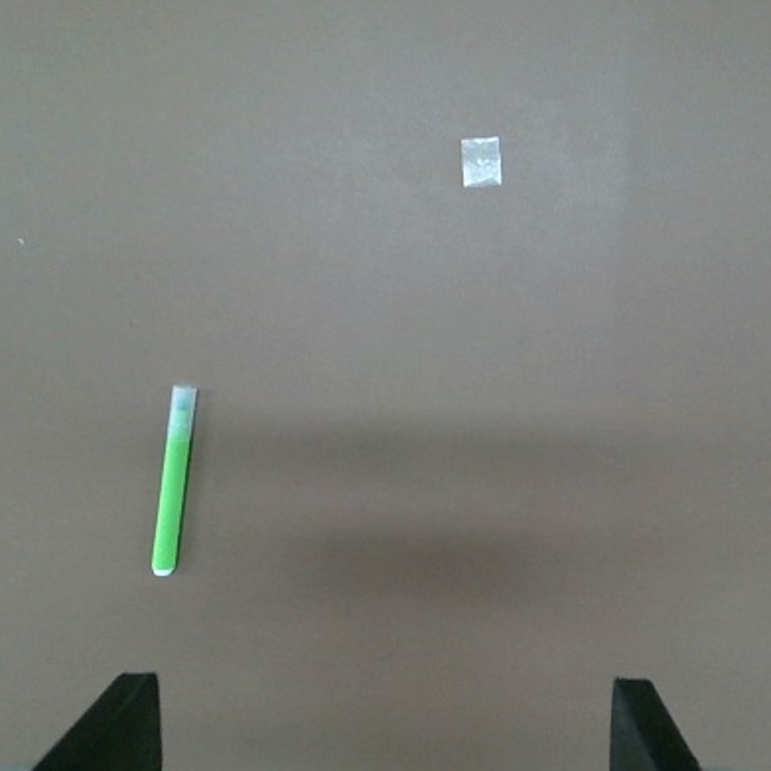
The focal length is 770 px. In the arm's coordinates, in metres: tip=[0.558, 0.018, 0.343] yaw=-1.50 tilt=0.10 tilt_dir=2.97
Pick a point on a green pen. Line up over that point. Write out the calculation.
Green pen: at (182, 395)
Where the gripper would land: (432, 402)
Error right in the image ≈ -0.168 m
Error up in the image ≈ 0.009 m
Image right, in the arm's axes = (cos(yaw), sin(yaw)) = (cos(-1.50), sin(-1.50)) = (0.071, -0.997)
Image up, in the arm's axes = (-sin(yaw), cos(yaw)) = (0.997, 0.071)
Move = error right × image right + error up × image up = -0.168 × (0.071, -0.997) + 0.009 × (0.997, 0.071) = (-0.003, 0.168) m
New position = tip + move = (0.558, 0.018) + (-0.003, 0.168) = (0.555, 0.186) m
Distance to move = √((-0.003)² + 0.168²) = 0.168 m
Lined up already (within 0.02 m)? 0.168 ≥ 0.02, so no
